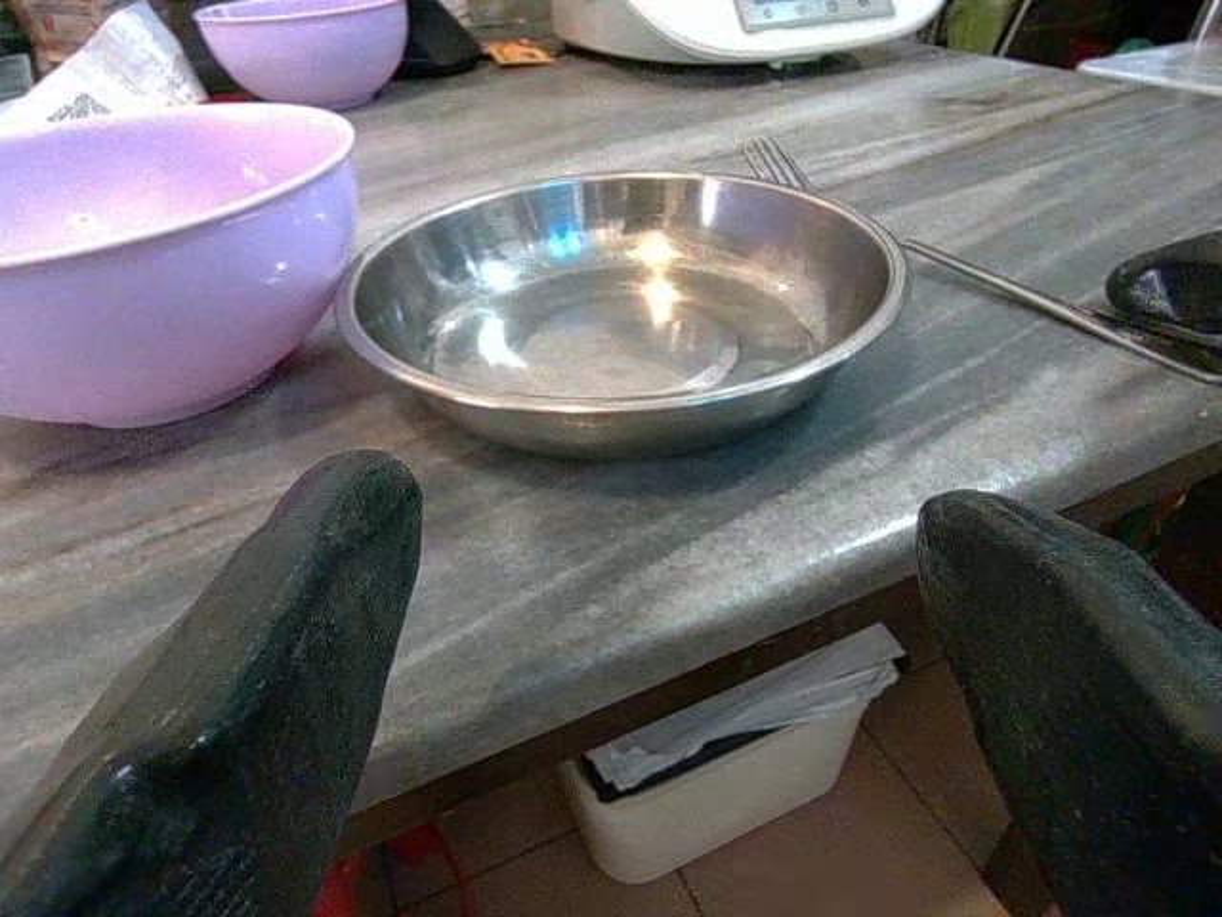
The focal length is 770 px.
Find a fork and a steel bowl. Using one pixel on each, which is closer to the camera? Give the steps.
Fork: at (770, 161), depth ≈ 37.3 cm
Steel bowl: at (596, 316), depth ≈ 24.5 cm
Comparison: 24.5 < 37.3
Closer: steel bowl
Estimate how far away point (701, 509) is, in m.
0.177
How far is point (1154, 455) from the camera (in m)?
0.197
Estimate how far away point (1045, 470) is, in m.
0.183
